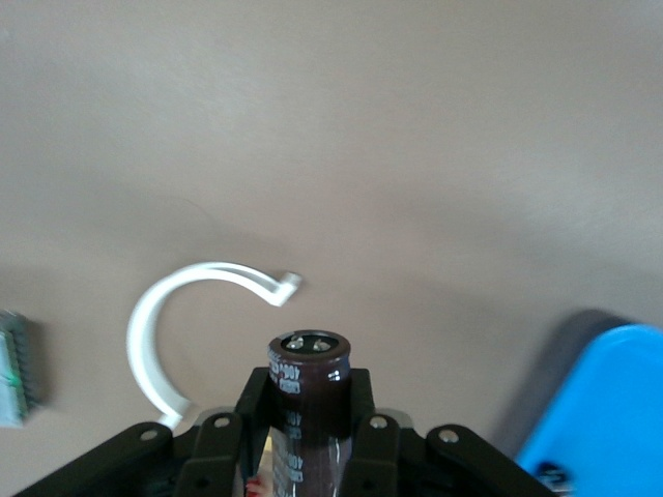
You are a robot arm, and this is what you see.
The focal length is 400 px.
Query: Is it the surface at 573,207 or the capacitor at 308,399 that's farther from the camera?
Result: the surface at 573,207
Query: Depth comparison between the surface at 2,279 and the surface at 635,120: which is farther?
Result: the surface at 2,279
